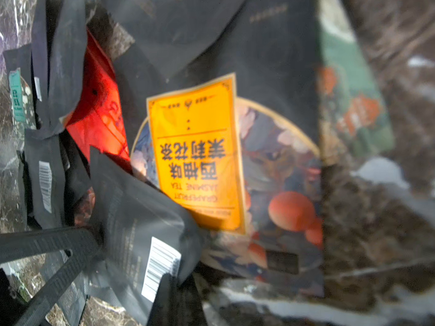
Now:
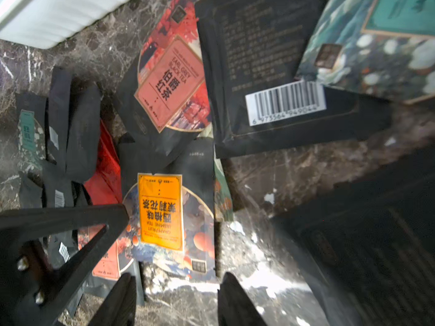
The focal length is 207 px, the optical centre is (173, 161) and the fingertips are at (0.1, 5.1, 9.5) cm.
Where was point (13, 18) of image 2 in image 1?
out of view
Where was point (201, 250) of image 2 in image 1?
[286, 230]
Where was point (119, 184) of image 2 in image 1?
[123, 127]
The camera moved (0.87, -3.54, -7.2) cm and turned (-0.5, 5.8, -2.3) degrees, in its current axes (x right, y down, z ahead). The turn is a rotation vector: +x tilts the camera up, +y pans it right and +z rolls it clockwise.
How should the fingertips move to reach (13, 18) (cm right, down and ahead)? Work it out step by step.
Same point in image 1: out of view, so can't triangulate
Depth ≈ 15.1 cm
Right of the camera ≈ -11.7 cm
Down from the camera ≈ -9.8 cm
From the fingertips = (right, down, depth) - fingertips = (-11.7, -9.8, 15.1) - (0.1, 5.1, 9.5) = (-11.8, -14.9, 5.6) cm
Between the fingers? no
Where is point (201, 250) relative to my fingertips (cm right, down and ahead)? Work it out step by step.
Same point in image 1: (286, 230)
Lens distortion: small
Without the rotation = (286, 230) rotated by (0.5, -5.8, 2.3) degrees = (257, 229)
Disparity in x = 257 - 201 = 56 px
Pixels from centre = 257 - 173 = 84 px
Depth = (focal length × move right - pixels from centre × move ahead) / disparity = (207 × 0.87 - 84 × (-7.2)) / 56 = (180.09 - (-604.8)) / 56 = 784.89 / 56 = 14.0 cm
Right of the camera ≈ 1.9 cm
Down from the camera ≈ 5.6 cm
From the fingertips = (right, down, depth) - fingertips = (1.9, 5.6, 14.0) - (0.1, 5.1, 9.5) = (1.8, 0.5, 4.5) cm
Between the fingers? no
